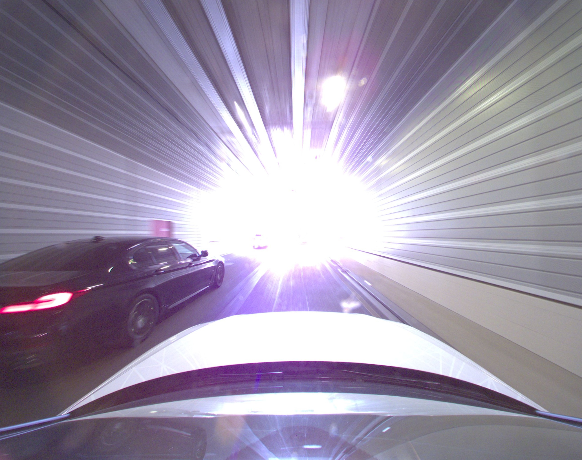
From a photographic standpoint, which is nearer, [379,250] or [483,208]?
[483,208]

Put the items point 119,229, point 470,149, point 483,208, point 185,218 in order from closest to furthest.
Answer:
point 483,208 → point 470,149 → point 119,229 → point 185,218

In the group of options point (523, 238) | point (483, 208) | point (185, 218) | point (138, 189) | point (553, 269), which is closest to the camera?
point (553, 269)

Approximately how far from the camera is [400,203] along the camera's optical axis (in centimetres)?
573

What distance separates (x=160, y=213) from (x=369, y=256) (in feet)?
28.6

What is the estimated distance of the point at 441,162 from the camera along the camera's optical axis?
13.5ft

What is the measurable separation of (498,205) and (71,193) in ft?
29.4

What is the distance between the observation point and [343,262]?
10.1 meters

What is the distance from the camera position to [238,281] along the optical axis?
21.6 feet

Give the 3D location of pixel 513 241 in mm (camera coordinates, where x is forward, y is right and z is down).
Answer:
(2787, 2790, 155)

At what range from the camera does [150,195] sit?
8631 millimetres

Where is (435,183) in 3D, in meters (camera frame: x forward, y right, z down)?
(4.29, 2.77, -0.88)

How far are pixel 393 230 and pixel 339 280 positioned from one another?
2.13m

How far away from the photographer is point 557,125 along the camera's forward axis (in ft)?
7.51

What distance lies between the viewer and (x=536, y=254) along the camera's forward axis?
2.52 m

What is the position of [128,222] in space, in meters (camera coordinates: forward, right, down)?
(7.46, -5.71, -0.21)

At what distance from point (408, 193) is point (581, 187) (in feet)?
10.6

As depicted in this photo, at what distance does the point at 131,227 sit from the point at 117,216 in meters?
0.65

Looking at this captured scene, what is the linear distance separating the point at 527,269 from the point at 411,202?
112 inches

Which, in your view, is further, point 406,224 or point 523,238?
point 406,224

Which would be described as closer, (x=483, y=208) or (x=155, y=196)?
(x=483, y=208)

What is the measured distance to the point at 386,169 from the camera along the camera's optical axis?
6.59 metres

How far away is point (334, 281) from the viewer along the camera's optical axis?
657cm
